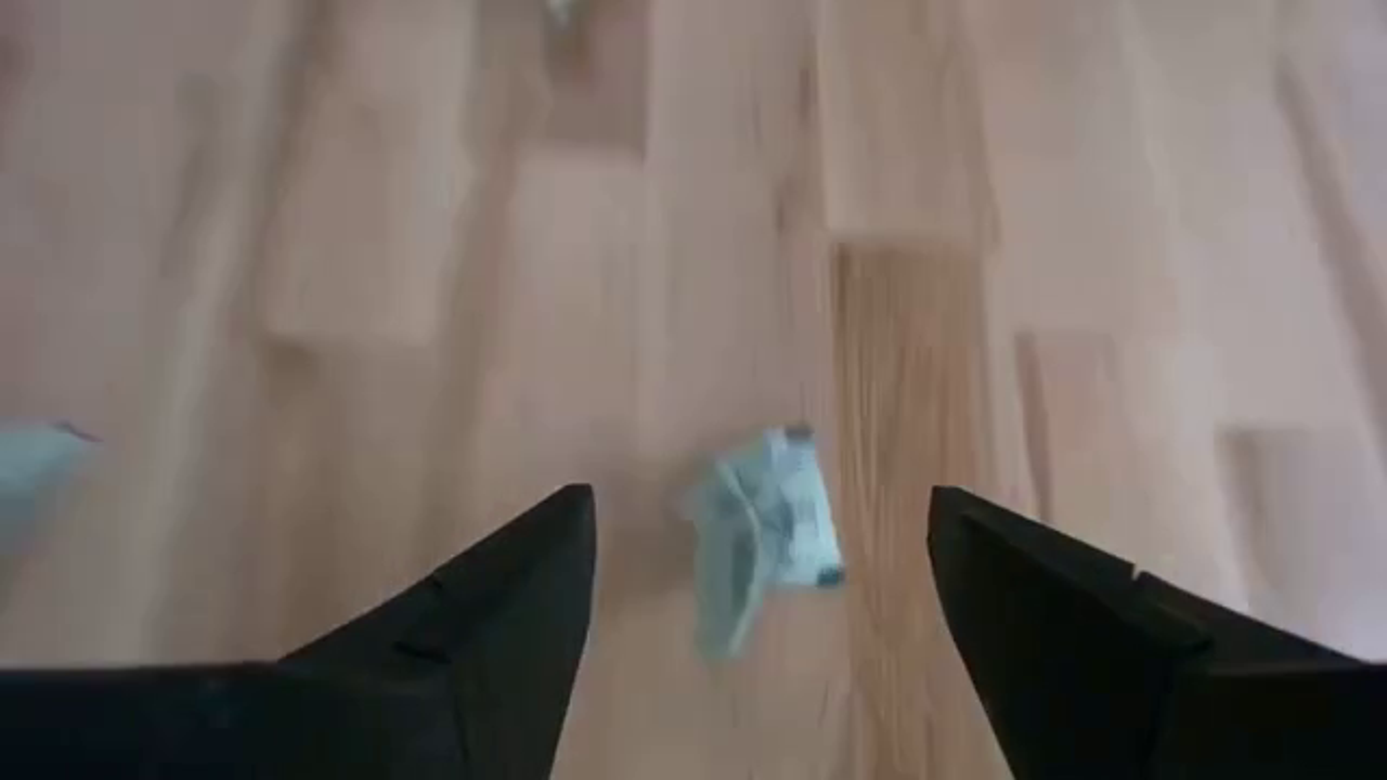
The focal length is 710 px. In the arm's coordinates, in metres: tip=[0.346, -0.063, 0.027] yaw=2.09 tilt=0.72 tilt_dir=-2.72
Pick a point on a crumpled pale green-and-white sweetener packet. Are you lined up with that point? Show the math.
Crumpled pale green-and-white sweetener packet: pixel (761, 527)
Where the gripper would land if lowered straight down: (738, 547)
Offset right in the picture ~ 0.005 m
Offset up in the picture ~ 0.004 m
Picture right, in the arm's axes = (cos(yaw), sin(yaw)) = (cos(2.09), sin(2.09)) = (-0.496, 0.868)
Picture up, in the arm's axes = (-sin(yaw), cos(yaw)) = (-0.868, -0.496)
Move = offset right * picture right + offset up * picture up = 0.005 * (-0.496, 0.868) + 0.004 * (-0.868, -0.496) = (-0.006, 0.002) m
Target = tip + move = (0.346, -0.063) + (-0.006, 0.002) = (0.340, -0.061) m
Distance to move = sqrt((-0.006)**2 + 0.002**2) = 0.006 m
Lined up (within 0.02 m)? 0.006 < 0.02, so yes
